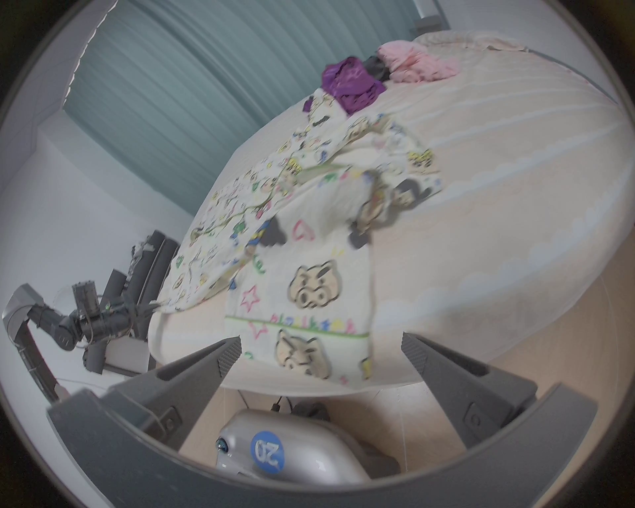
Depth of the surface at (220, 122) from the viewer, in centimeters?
119.9 cm.

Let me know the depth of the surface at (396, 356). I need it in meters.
0.096 m.

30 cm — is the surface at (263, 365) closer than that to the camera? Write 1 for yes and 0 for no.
1

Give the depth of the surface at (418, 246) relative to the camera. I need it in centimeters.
11.1 cm.

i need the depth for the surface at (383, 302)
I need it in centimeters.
10.8 cm.

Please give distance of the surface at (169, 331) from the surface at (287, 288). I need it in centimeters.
34.1 cm.

